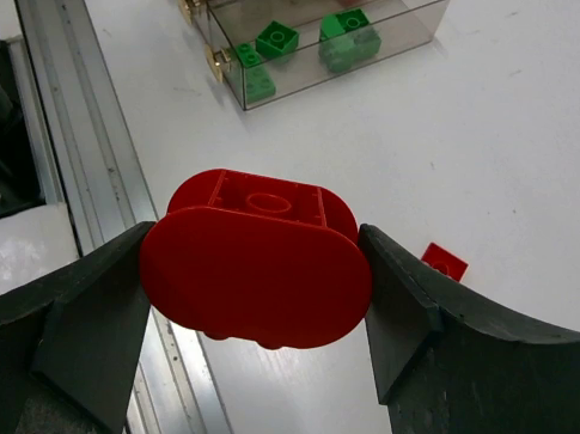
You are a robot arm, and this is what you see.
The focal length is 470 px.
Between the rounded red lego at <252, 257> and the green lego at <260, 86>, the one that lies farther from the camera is the green lego.
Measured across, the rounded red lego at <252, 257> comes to 0.059 m.
